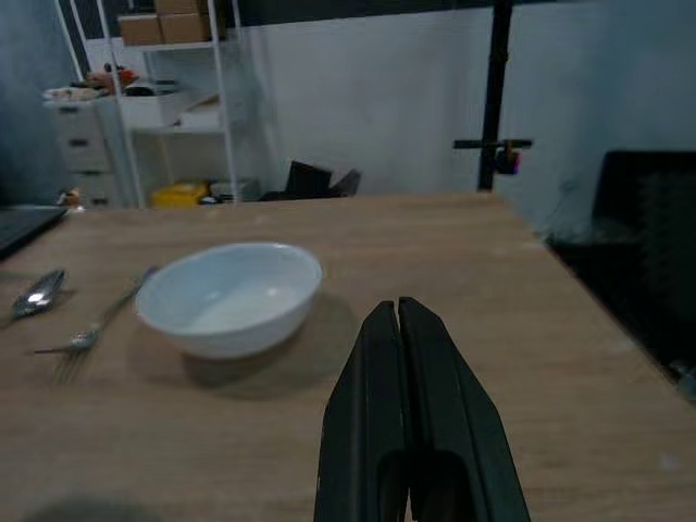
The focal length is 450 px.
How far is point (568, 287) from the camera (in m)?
0.413
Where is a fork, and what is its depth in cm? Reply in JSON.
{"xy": [92, 332], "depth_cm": 40.1}
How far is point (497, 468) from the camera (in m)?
0.065
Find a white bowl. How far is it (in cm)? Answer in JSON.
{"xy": [230, 297], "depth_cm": 41.7}
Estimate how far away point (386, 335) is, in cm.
8.7
